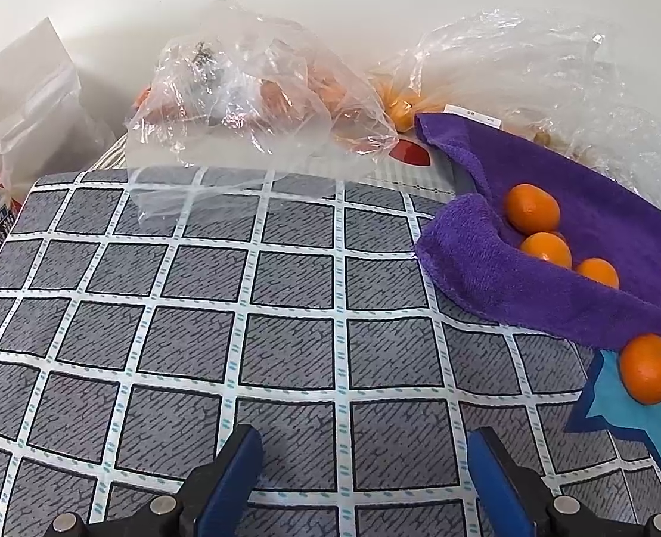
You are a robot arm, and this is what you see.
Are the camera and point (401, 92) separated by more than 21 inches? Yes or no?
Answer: No
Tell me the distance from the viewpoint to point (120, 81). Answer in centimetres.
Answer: 38.3 centimetres, roughly.
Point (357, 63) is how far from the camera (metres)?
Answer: The camera is 0.365 metres from point (357, 63).
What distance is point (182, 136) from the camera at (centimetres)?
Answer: Close to 21.7 centimetres.
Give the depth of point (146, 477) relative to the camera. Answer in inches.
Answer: It's roughly 3.8 inches from the lens.
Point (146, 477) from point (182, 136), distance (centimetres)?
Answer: Around 19.9 centimetres, point to point.
